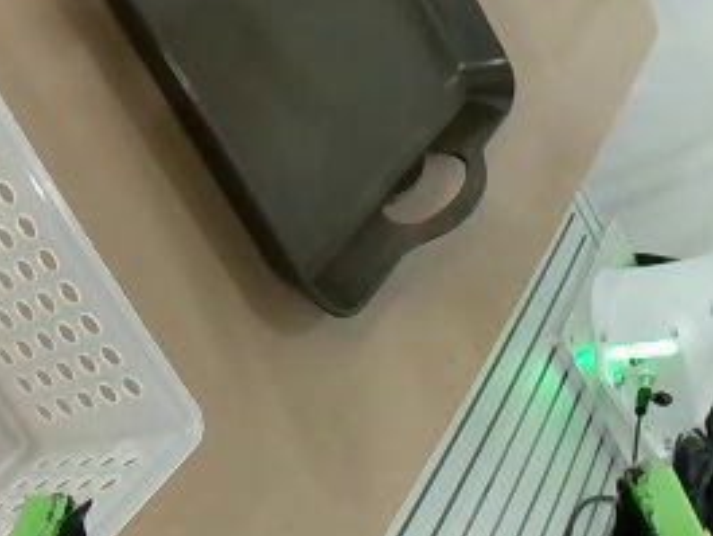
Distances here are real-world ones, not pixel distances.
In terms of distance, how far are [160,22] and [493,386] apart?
1.694 feet

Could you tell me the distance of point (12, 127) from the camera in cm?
26.2

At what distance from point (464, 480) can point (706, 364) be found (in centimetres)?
33.9

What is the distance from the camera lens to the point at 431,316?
54.4cm

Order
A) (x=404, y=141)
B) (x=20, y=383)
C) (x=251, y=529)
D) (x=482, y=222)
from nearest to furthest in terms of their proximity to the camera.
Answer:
1. (x=20, y=383)
2. (x=251, y=529)
3. (x=404, y=141)
4. (x=482, y=222)

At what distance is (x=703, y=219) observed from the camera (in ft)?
5.887

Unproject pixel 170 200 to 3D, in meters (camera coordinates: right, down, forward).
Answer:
(-0.080, -0.029, 0.412)

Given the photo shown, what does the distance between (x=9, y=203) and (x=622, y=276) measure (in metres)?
0.842

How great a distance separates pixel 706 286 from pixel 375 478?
1.927 feet

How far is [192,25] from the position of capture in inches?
17.42

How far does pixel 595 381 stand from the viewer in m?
0.981

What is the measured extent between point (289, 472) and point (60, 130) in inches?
7.09

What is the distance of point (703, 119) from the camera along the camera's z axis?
1704mm

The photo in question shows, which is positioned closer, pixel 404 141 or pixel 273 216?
pixel 273 216

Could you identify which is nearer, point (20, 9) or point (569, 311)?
point (20, 9)

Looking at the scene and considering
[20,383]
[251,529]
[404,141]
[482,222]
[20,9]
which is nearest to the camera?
[20,383]

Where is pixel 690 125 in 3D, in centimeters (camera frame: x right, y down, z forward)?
(61.8, -25.8, 171.7)

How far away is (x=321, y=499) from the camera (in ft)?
1.452

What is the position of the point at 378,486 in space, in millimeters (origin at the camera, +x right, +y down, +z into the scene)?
(11, 108, 476)

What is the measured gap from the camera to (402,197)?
539 millimetres

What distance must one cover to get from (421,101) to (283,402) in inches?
8.98

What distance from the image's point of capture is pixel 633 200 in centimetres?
184.4

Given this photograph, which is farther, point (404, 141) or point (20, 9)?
point (404, 141)
